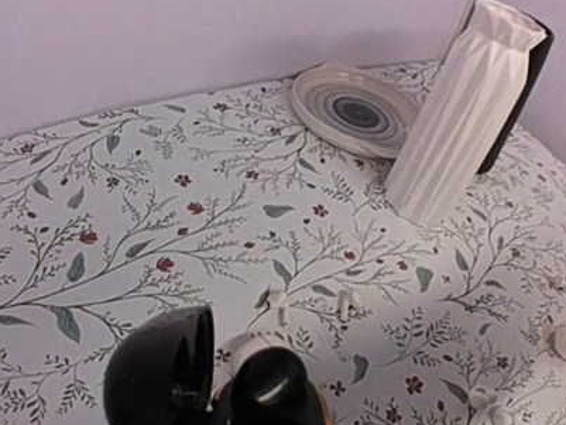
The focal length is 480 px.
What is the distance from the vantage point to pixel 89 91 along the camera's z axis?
1.632 feet

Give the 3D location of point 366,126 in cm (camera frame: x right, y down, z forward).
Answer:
(10.7, -11.1, 60.7)

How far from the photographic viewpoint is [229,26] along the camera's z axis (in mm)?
553

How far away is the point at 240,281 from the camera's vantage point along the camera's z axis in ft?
1.333

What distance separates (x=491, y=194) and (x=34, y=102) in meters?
0.562

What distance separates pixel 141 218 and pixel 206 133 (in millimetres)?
150

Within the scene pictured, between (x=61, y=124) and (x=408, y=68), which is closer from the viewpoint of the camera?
(x=61, y=124)

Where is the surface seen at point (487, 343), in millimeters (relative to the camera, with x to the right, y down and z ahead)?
(195, 122, 418)

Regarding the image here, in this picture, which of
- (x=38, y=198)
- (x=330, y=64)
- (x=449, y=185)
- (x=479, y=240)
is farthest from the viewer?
(x=330, y=64)

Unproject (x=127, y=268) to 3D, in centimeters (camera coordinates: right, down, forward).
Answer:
(-13.0, 4.7, 38.6)

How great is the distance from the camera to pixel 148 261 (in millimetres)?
398

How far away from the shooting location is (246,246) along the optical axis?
43.5cm

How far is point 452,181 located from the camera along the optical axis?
0.464m

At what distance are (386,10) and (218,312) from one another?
0.546m

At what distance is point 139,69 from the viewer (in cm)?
52.0

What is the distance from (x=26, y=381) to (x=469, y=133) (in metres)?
0.427

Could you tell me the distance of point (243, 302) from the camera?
0.391 meters

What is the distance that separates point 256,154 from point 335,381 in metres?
0.270

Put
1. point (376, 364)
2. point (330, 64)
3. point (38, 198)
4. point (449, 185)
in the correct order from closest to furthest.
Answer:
point (376, 364) < point (38, 198) < point (449, 185) < point (330, 64)

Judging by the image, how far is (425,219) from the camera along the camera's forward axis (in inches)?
19.80

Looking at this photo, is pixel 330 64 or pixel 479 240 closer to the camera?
pixel 479 240

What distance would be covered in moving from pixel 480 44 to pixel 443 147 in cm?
10.6

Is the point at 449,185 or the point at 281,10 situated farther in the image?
the point at 281,10
